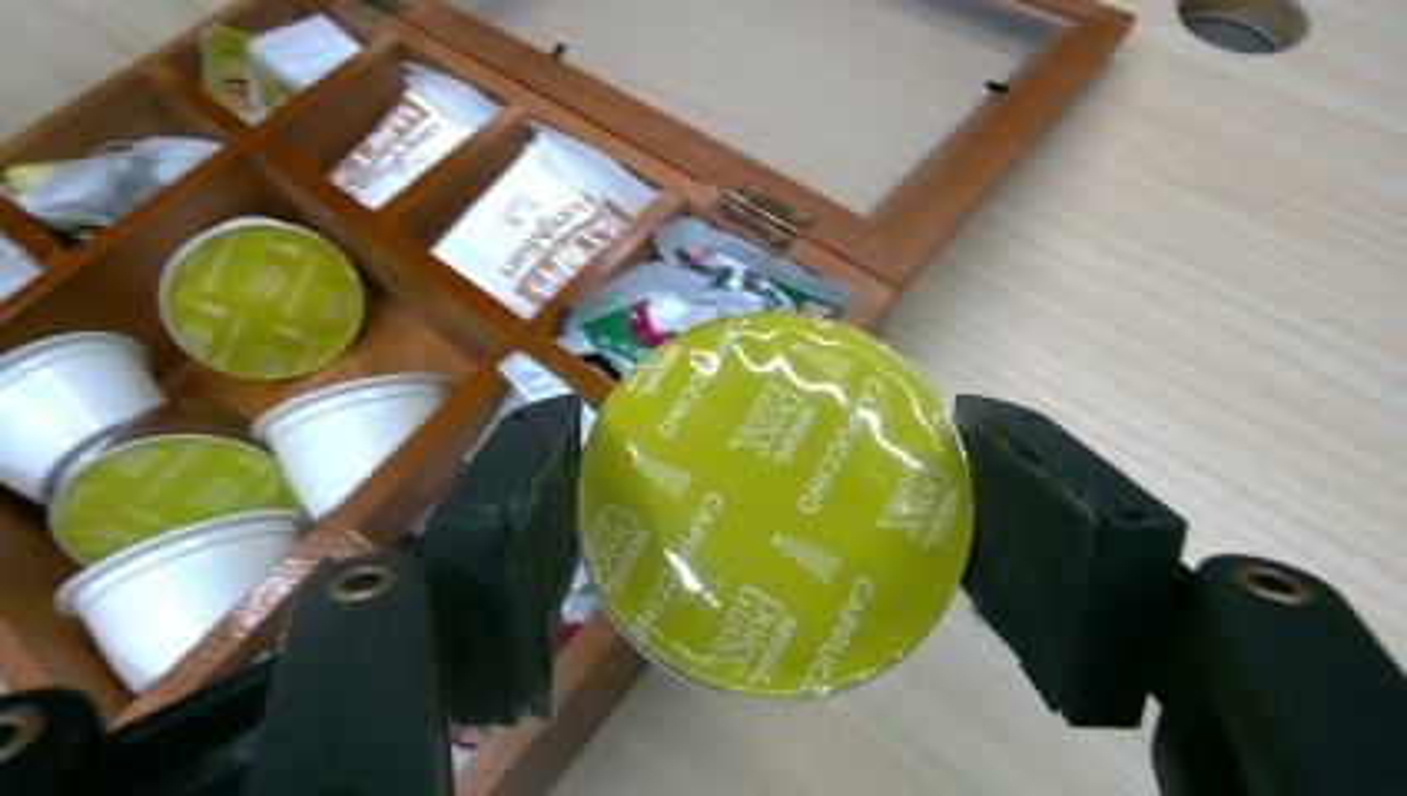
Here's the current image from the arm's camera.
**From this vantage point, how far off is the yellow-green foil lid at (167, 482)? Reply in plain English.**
The z-distance from the camera to the yellow-green foil lid at (167, 482) is 7.0 inches.

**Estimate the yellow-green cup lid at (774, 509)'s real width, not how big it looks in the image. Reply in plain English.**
The span of the yellow-green cup lid at (774, 509) from edge to edge is 1.8 inches.

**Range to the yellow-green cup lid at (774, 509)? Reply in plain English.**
Seen from the camera, the yellow-green cup lid at (774, 509) lies at a depth of 3.3 inches.

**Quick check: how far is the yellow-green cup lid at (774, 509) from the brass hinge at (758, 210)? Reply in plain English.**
The actual distance between the yellow-green cup lid at (774, 509) and the brass hinge at (758, 210) is close to 5.1 inches.

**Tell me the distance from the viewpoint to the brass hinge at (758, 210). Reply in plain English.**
From the lens, the brass hinge at (758, 210) is about 7.8 inches away.

